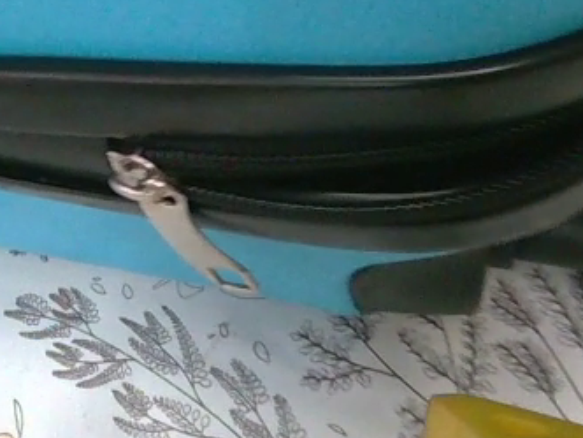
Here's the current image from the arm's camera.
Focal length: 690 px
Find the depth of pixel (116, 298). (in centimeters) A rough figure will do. 21 cm
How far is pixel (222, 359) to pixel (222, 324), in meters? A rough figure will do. 0.01 m
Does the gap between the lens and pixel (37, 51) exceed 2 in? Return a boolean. True
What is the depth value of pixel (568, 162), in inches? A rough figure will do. 4 in
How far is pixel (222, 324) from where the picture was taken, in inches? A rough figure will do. 8 in
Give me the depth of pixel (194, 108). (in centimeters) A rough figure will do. 9 cm
